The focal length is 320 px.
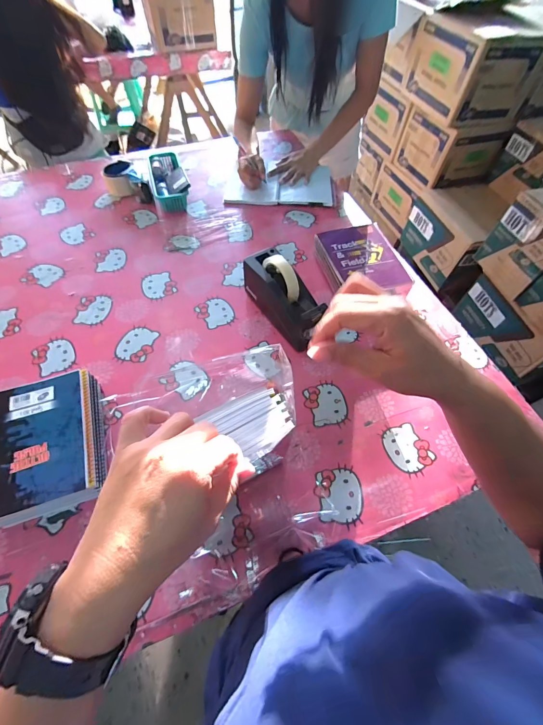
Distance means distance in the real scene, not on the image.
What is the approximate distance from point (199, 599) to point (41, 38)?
1795 mm

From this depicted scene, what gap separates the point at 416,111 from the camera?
1.591 metres

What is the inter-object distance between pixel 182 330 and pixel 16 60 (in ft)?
4.388

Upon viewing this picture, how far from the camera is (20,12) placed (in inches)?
42.56

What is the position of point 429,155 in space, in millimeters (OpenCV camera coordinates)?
(796, -1041, 1597)

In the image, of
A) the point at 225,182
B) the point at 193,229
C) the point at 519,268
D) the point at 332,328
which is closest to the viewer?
the point at 332,328

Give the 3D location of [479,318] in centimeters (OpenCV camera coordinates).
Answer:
(93.1, -19.5, 141.5)

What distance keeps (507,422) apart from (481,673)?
0.164m

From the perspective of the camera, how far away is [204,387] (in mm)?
583

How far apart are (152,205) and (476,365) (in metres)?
0.890

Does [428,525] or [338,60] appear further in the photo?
[428,525]

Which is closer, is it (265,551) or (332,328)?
(332,328)

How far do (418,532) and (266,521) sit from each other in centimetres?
108.3

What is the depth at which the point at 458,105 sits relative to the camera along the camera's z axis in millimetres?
1385

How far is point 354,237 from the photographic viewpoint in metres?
0.734

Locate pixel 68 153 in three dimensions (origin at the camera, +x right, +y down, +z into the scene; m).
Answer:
(-0.862, -0.887, 1.344)

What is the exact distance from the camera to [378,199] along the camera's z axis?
202.6 centimetres

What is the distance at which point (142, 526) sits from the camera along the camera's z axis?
0.178m

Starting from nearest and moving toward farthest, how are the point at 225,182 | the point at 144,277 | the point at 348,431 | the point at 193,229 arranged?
the point at 348,431 → the point at 144,277 → the point at 193,229 → the point at 225,182

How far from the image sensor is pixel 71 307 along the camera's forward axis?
67.1 centimetres

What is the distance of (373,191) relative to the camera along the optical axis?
6.781 ft

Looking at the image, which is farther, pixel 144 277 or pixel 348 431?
pixel 144 277

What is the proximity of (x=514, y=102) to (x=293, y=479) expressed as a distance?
1.963m
